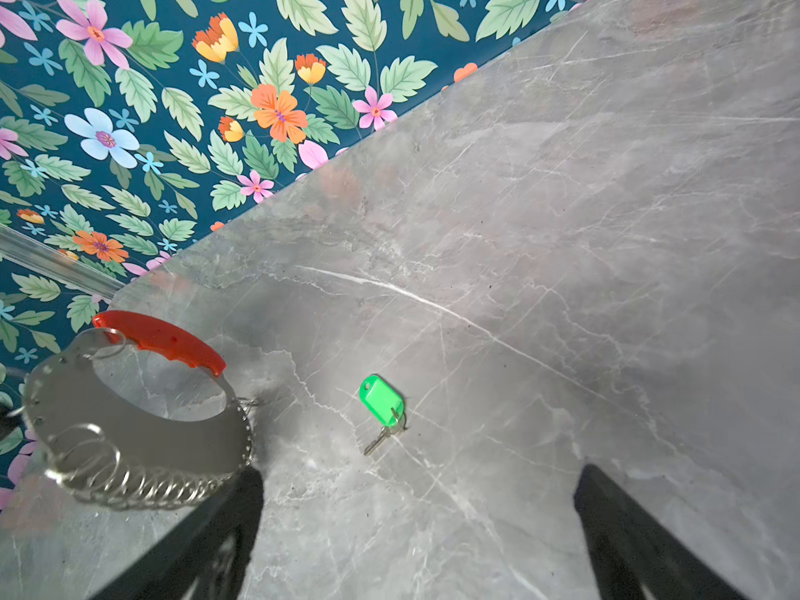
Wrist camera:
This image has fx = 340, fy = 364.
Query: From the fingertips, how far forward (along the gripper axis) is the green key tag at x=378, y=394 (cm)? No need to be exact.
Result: 14 centimeters
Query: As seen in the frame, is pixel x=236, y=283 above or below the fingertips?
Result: above
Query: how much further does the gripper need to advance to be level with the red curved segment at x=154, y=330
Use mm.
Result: 153 millimeters
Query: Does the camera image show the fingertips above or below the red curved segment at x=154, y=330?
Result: below
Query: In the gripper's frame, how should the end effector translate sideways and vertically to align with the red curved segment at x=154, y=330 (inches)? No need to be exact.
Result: 8 inches left, 2 inches down
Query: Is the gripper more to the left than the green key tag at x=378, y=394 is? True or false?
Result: false
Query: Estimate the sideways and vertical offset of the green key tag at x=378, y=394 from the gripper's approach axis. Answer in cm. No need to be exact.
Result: 3 centimeters left, 10 centimeters down
